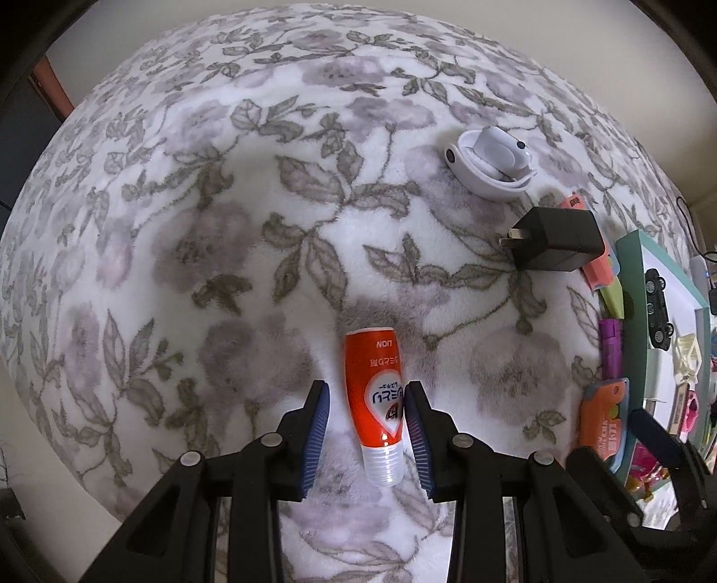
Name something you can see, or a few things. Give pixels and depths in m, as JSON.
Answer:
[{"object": "floral blanket", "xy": [223, 224], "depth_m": 0.138}, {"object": "orange tube", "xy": [374, 386], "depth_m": 0.109}]

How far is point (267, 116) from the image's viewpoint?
0.15m

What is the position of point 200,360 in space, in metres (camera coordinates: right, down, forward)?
(-0.085, 0.023, 0.125)

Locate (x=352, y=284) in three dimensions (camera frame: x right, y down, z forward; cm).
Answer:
(-0.5, -1.5, 13.8)

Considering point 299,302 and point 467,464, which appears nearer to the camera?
point 467,464

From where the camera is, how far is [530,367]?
0.14 metres

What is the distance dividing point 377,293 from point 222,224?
98mm

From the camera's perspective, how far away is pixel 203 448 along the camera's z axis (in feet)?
0.38

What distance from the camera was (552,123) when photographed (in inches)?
7.10

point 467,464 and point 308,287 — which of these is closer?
point 467,464

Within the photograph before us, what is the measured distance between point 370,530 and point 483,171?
233mm

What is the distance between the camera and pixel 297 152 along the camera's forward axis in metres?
0.15

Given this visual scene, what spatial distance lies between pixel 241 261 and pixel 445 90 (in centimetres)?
21.9

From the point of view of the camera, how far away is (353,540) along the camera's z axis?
11.3 cm

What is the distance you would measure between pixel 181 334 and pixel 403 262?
0.13m

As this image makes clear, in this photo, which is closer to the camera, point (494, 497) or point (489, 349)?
point (494, 497)

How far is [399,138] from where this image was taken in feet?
0.52

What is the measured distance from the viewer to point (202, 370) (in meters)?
0.12
